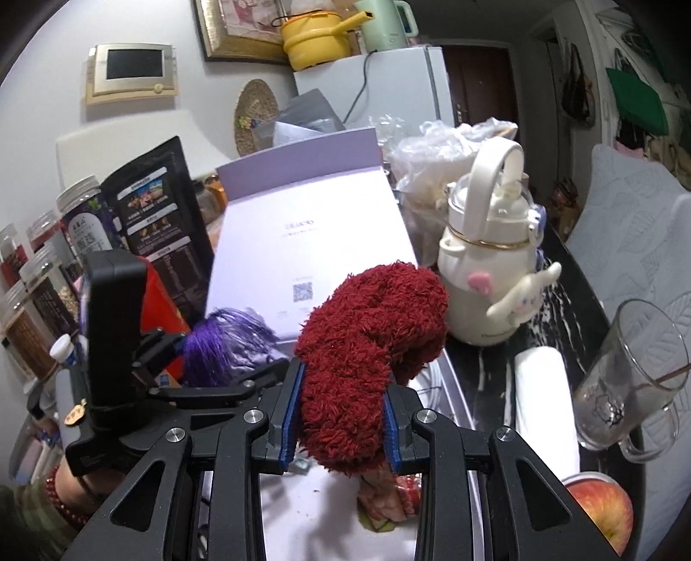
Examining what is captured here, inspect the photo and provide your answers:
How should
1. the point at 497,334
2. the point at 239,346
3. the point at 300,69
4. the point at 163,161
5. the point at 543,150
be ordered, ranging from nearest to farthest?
the point at 239,346, the point at 497,334, the point at 163,161, the point at 300,69, the point at 543,150

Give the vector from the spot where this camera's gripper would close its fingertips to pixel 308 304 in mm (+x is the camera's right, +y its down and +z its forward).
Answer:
(-30, -28, 113)

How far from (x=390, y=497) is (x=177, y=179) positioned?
387 millimetres

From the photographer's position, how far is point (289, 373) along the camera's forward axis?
102 mm

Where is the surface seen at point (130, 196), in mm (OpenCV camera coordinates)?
(-281, -132, 257)

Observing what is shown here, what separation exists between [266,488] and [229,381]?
9.7 cm

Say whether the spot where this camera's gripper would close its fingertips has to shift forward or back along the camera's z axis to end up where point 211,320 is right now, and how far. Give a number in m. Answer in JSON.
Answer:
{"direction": "forward", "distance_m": 0.068}

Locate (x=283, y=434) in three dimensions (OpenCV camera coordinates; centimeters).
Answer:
(-1.7, 4.3, 7.2)

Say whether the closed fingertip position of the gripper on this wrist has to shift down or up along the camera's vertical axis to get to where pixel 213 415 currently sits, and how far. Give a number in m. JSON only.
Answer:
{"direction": "down", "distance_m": 0.029}

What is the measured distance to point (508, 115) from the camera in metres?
2.288

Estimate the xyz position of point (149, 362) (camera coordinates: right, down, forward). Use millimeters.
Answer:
(-138, 49, 152)

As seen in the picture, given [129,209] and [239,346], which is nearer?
[239,346]

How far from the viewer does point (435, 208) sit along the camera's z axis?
1.019ft

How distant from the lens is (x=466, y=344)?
0.253 m

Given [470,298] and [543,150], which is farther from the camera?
[543,150]

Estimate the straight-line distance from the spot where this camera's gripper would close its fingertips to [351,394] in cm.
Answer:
4.0

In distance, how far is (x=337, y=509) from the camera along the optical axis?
0.151 metres

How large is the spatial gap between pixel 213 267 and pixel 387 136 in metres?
0.470

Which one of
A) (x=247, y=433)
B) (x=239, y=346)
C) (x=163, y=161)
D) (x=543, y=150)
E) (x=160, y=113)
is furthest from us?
(x=543, y=150)

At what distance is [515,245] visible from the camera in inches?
6.79

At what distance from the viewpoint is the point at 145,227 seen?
11.00 inches

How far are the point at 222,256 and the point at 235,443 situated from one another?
26.8 cm

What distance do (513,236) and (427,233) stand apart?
17.4cm

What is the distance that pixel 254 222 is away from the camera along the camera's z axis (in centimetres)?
30.9

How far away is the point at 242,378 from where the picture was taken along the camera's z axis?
0.540 feet

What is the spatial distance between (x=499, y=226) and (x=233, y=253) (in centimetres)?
27.2
